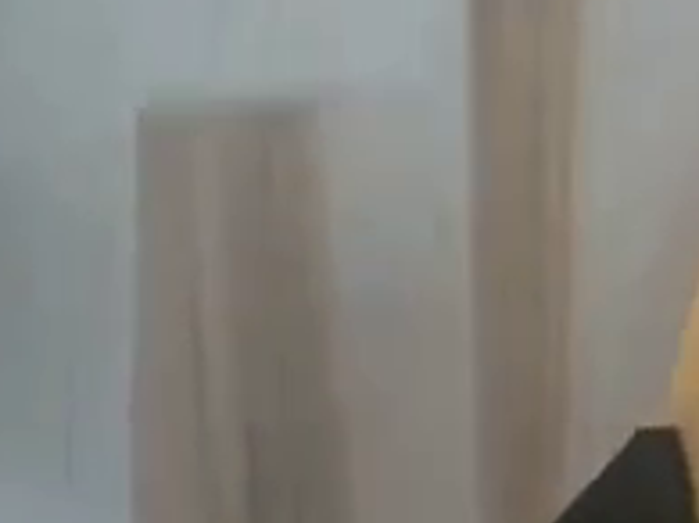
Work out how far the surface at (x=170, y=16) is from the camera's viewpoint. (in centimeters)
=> Somewhere near 15 centimeters.
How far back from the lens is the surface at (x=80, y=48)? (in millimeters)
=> Depth: 159 millimeters.
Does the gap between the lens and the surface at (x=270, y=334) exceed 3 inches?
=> yes
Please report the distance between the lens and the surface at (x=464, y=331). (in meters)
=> 0.14 meters from the camera.
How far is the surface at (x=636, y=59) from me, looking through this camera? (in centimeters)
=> 13 centimeters from the camera.
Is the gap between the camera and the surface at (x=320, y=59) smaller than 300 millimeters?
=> yes
